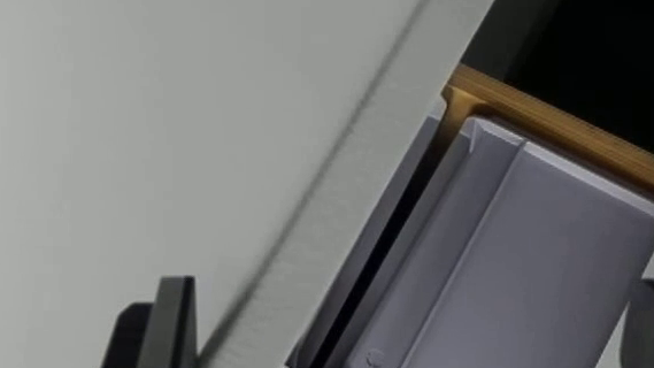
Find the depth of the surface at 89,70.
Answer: 0.676 meters
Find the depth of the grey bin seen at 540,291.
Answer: 0.664 meters
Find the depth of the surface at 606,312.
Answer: 0.657 meters
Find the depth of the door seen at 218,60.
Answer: 0.679 meters
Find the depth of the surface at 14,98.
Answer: 0.670 meters
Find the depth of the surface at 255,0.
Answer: 0.691 meters
